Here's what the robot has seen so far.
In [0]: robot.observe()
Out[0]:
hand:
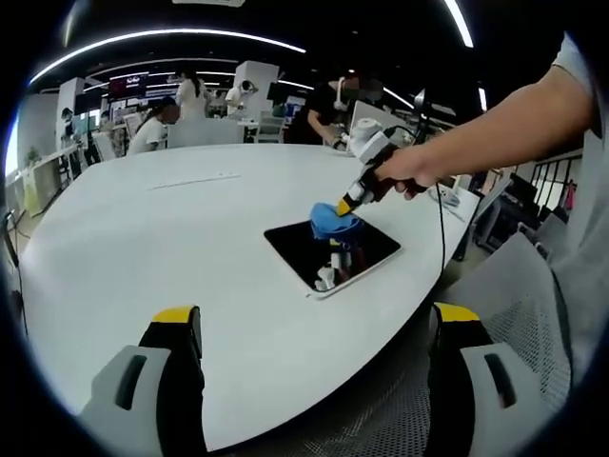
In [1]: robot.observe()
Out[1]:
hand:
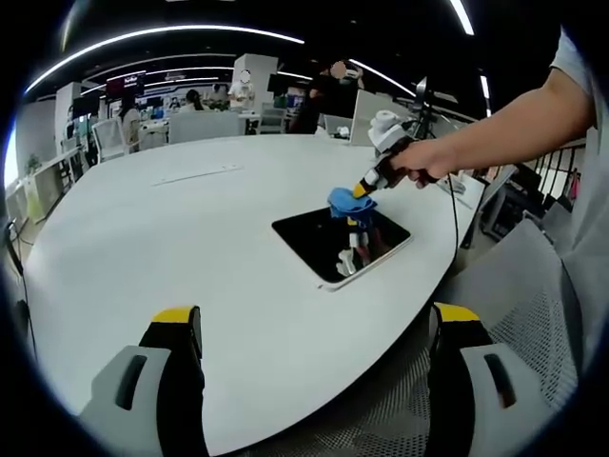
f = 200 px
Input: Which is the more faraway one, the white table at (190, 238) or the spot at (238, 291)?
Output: the white table at (190, 238)
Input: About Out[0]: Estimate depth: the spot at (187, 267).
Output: 260 mm
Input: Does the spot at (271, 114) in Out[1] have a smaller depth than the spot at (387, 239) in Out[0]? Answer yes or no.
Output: no
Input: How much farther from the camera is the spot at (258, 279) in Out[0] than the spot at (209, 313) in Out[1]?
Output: 72 mm
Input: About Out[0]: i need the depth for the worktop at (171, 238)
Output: 306 mm
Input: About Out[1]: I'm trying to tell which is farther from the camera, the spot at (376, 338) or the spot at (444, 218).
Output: the spot at (444, 218)
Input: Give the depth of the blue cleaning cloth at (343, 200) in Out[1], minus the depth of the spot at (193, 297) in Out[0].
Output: 209 mm
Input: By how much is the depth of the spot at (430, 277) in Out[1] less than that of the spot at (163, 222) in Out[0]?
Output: 50 mm
